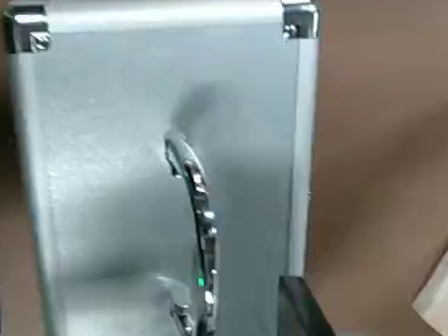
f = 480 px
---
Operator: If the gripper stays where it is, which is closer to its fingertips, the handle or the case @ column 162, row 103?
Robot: the handle
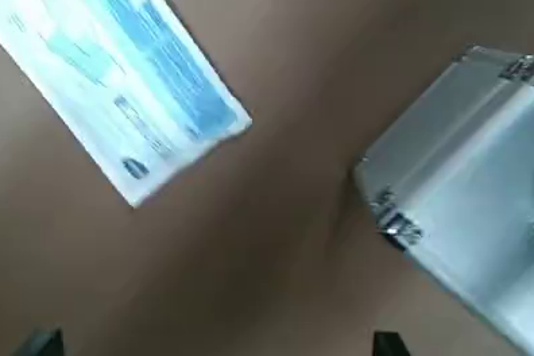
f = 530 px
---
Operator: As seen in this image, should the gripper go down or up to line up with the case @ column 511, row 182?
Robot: up
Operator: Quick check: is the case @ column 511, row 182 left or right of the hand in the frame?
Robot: right
